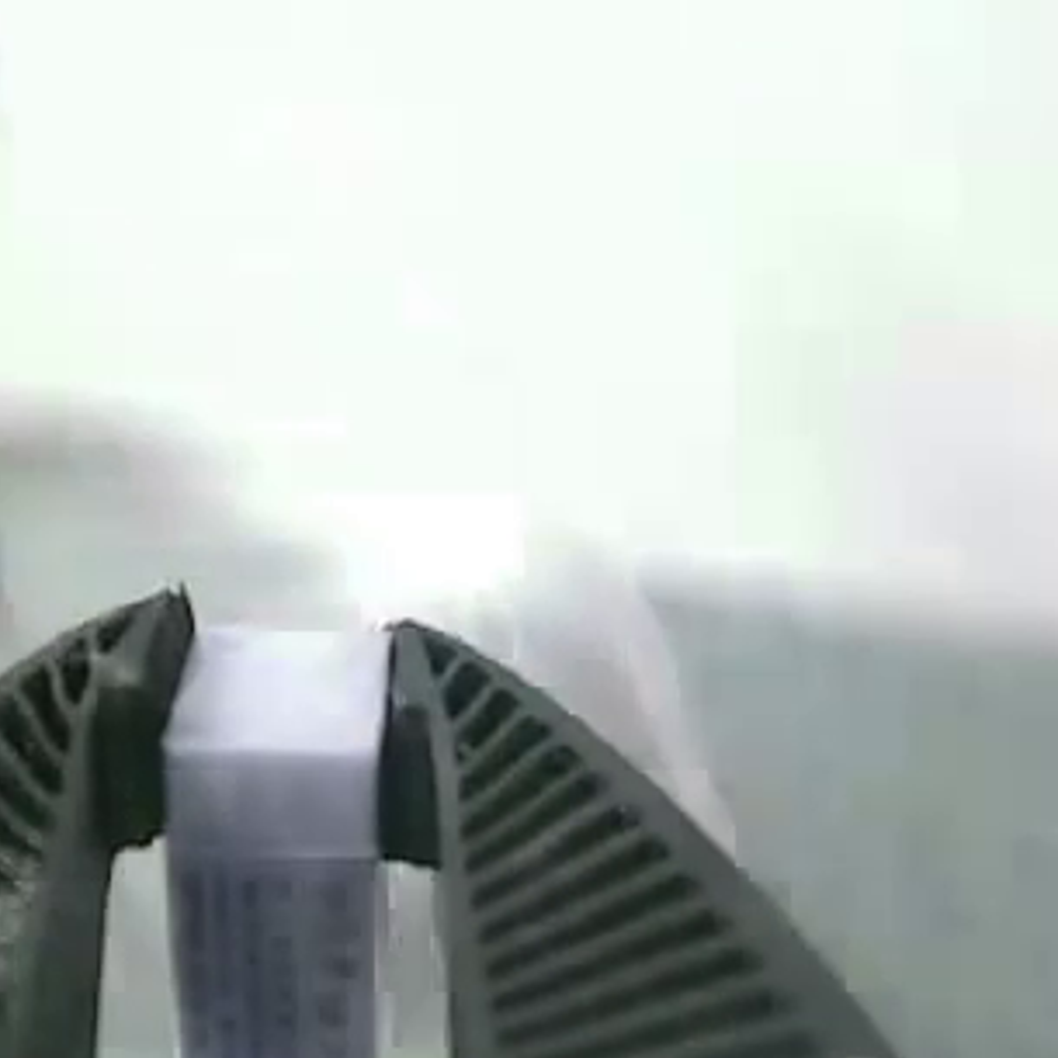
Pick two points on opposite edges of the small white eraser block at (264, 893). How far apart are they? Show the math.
True size ≈ 1.7 cm
Edges: (168, 893), (386, 893)
Size in the image = 386 − 168 = 218 px
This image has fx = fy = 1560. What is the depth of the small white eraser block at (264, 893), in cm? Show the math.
Distance = focal length × true size / size in the image = 1560 × 1.7 / 218 = 12.2 cm
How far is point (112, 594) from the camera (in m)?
0.673
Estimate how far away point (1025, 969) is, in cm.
40.7
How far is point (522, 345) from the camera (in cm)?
59.9
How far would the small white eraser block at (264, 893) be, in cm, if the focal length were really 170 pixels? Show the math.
Distance = focal length × true size / size in the image = 170 × 1.7 / 218 = 1.3 cm
